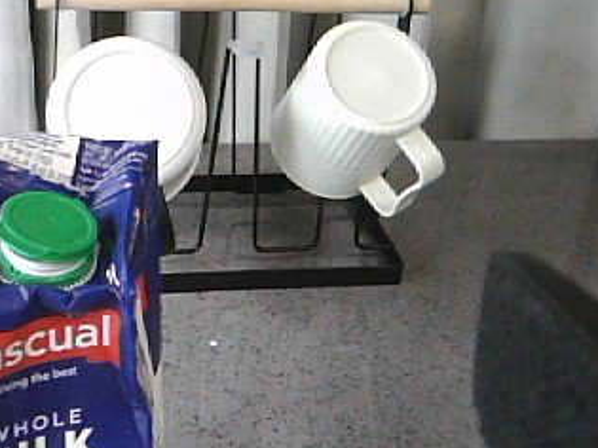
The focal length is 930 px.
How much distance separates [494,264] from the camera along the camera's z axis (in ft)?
0.355

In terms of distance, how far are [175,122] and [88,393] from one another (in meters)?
0.227

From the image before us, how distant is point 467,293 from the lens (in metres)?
0.622

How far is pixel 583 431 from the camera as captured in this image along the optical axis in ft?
0.300

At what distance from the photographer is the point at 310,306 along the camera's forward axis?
588mm

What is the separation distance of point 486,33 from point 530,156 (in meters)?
0.113

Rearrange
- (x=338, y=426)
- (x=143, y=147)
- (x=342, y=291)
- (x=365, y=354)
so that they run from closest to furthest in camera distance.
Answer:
(x=143, y=147) < (x=338, y=426) < (x=365, y=354) < (x=342, y=291)

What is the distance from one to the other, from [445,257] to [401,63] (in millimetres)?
173

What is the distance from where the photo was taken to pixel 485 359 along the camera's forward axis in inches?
4.44

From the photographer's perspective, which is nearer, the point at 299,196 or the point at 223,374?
the point at 223,374

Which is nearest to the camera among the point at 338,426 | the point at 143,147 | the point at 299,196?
the point at 143,147

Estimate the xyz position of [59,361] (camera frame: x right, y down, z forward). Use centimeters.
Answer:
(-7.2, 4.1, 28.6)

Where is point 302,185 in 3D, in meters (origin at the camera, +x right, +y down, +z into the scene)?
(0.002, -0.025, 0.593)

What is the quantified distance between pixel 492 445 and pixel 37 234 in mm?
192

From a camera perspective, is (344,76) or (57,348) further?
(344,76)

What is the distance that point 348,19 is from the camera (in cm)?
64.1

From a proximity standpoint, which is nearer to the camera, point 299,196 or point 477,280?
point 477,280

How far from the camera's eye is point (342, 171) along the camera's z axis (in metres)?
0.566

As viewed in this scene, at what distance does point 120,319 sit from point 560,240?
1.576 ft

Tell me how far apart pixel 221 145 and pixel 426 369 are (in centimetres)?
27.0

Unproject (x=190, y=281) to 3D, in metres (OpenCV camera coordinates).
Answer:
(-0.067, 0.036, 0.586)

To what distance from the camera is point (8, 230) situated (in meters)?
0.272

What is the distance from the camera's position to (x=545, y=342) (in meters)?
0.097
